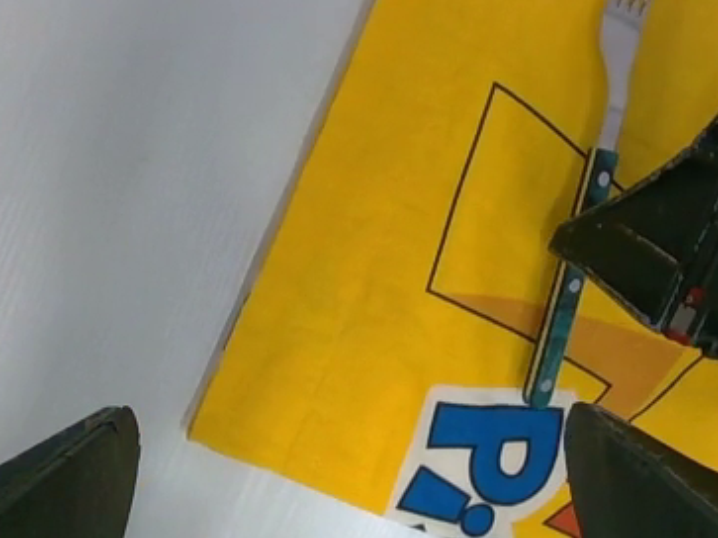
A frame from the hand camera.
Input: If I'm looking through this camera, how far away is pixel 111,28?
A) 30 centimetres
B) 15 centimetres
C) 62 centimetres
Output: A
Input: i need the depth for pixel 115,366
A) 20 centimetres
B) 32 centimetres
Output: B
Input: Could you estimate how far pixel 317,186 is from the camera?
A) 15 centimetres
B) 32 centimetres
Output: B
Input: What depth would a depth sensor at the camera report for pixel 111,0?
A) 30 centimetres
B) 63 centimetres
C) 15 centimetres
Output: A
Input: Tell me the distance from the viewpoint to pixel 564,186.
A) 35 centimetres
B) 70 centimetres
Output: A
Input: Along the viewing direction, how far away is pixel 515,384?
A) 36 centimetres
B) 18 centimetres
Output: A
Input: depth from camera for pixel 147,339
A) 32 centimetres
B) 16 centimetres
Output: A
